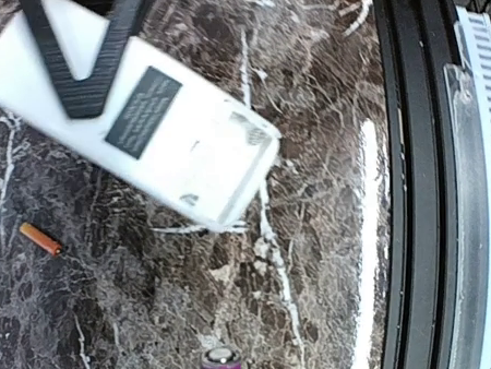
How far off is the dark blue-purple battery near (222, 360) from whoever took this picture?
about 8.3 centimeters

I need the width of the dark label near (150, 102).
about 1.6 centimeters

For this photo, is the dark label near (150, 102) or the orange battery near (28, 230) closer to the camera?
the dark label

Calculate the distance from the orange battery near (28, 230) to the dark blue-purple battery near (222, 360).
about 26.3 centimeters

